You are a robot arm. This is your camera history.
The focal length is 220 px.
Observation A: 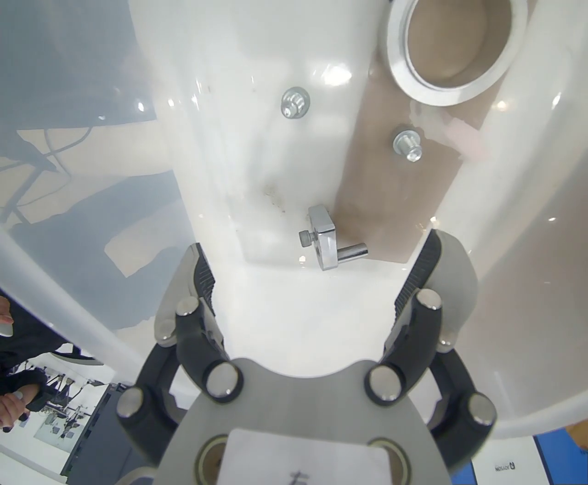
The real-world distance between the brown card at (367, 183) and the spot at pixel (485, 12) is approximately 8.1 cm.
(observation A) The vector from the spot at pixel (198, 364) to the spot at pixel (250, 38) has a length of 12.2 cm.
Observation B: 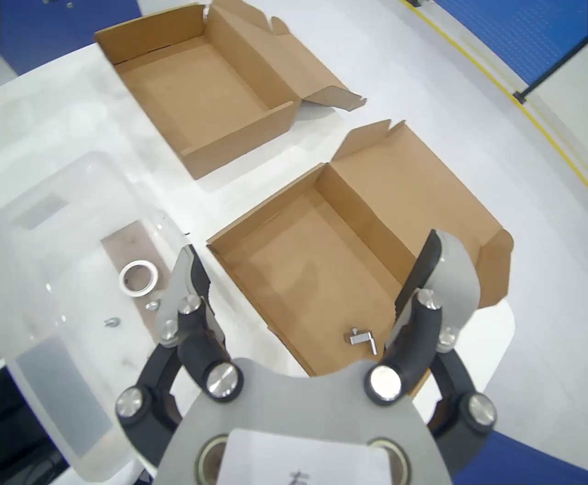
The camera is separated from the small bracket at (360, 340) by 31.4 cm.
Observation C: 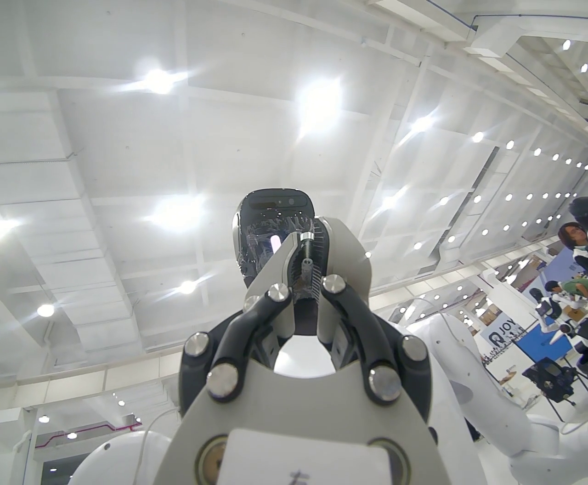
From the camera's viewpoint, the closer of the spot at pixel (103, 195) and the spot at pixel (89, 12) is the spot at pixel (89, 12).
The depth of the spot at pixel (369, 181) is 418.8 cm.
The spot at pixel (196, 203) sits 342.0 cm from the camera.
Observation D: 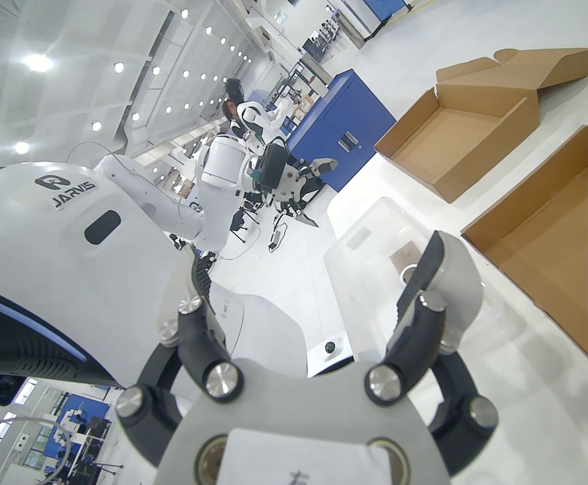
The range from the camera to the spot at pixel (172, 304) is 8.5 cm.
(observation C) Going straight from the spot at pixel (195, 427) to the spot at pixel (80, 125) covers 393.3 cm.
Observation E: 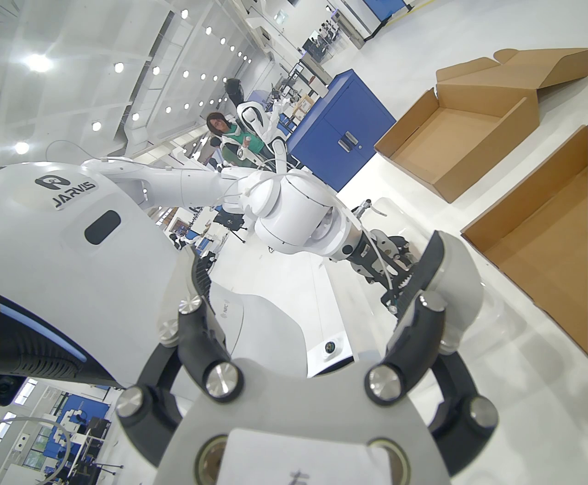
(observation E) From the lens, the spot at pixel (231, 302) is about 40.0 cm away.
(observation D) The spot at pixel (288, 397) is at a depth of 5.6 cm.
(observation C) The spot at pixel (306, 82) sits 302.3 cm from the camera.
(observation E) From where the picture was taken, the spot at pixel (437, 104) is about 61.8 cm away.
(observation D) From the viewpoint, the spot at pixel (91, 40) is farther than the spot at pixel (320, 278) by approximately 110.2 cm.
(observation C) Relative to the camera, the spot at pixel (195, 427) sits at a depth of 5.0 cm.
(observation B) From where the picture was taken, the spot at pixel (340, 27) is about 178.5 cm away.
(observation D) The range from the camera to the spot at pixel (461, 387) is 6.7 cm.
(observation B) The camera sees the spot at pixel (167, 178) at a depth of 35.4 cm.
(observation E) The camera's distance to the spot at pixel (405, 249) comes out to 35.5 cm.
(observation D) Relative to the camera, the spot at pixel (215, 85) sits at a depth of 581.8 cm.
